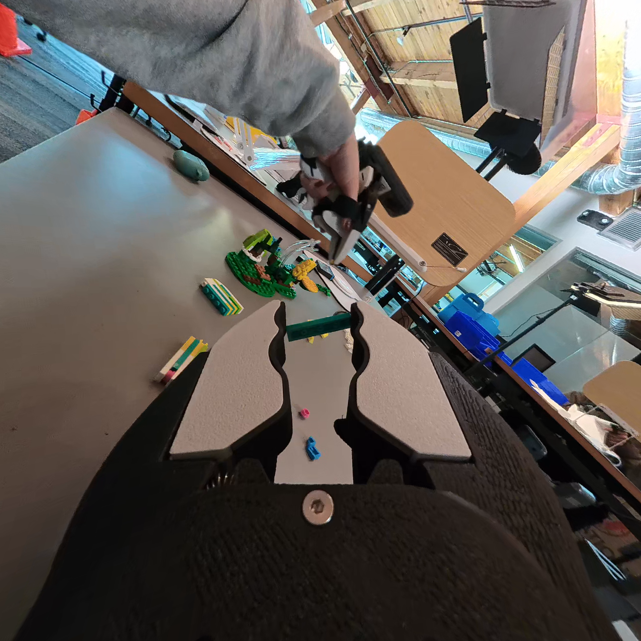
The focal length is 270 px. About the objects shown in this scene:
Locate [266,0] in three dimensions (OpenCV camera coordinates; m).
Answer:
(-0.044, -0.259, 0.218)

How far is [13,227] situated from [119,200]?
0.389 feet

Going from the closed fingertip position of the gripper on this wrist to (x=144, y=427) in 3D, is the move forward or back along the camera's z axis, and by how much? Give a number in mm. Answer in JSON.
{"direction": "back", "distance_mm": 76}

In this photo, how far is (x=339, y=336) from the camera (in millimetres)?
411

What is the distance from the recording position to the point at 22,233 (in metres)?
0.159

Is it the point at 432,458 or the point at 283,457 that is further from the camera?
the point at 283,457

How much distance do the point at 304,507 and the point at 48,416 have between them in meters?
0.122

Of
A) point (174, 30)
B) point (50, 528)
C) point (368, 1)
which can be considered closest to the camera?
point (50, 528)

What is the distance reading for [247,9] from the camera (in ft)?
0.697

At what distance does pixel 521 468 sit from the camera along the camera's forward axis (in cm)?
6.0

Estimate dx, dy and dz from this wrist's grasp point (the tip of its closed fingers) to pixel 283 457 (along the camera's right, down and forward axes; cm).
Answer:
(-2.3, 9.7, 3.0)

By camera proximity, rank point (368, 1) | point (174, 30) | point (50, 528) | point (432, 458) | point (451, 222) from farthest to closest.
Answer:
point (368, 1) → point (451, 222) → point (174, 30) → point (50, 528) → point (432, 458)

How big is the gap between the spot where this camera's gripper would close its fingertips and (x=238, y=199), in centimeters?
54.4

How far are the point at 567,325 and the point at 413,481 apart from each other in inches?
165.17

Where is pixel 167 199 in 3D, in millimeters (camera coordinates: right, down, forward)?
(-191, -152, 336)

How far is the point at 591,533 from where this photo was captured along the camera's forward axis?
1.846m

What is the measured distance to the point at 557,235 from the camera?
11.312ft

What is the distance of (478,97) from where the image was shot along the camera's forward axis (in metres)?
0.749

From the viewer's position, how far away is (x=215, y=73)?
0.781 feet

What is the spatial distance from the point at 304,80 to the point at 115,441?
13.25 inches

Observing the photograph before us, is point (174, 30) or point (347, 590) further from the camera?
point (174, 30)

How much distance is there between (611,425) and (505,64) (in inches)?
61.09

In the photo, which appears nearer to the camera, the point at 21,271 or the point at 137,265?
the point at 21,271

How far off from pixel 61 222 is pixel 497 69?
97.1 cm

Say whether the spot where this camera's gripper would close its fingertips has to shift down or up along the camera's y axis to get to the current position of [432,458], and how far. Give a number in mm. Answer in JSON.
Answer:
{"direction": "down", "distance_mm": 40}

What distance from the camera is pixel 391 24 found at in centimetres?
439.4

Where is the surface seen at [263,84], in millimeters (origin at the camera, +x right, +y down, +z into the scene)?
(-55, -225, 256)
